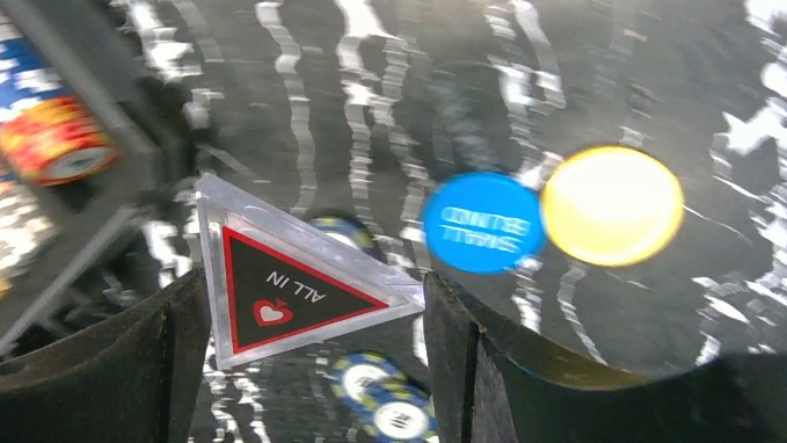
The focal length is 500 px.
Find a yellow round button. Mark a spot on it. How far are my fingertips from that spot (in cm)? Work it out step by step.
Where the fingertips would meet: pixel (317, 280), depth ≈ 14.9 cm
Yellow round button: pixel (611, 195), depth ≈ 20.4 cm
Forward = object depth − fingertip depth = 20.4 − 14.9 = 5.5 cm
Right of the fingertips ≈ 11.7 cm
Down from the fingertips ≈ -2.8 cm
Distance = √(forward² + right² + down²) = √(5.5² + 11.7² + (-2.8)²) = 13.2 cm
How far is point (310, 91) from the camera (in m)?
0.23
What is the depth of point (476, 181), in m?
0.21
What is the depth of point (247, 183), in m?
0.25
